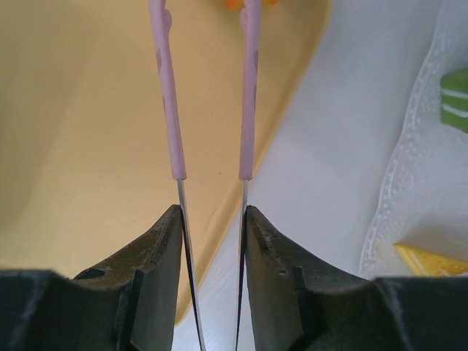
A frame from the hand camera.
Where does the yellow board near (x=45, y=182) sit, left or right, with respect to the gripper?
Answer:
left
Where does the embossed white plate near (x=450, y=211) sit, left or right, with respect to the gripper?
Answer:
right
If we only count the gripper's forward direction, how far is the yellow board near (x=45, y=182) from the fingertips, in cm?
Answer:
6.4
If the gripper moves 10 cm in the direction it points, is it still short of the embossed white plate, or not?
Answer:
no
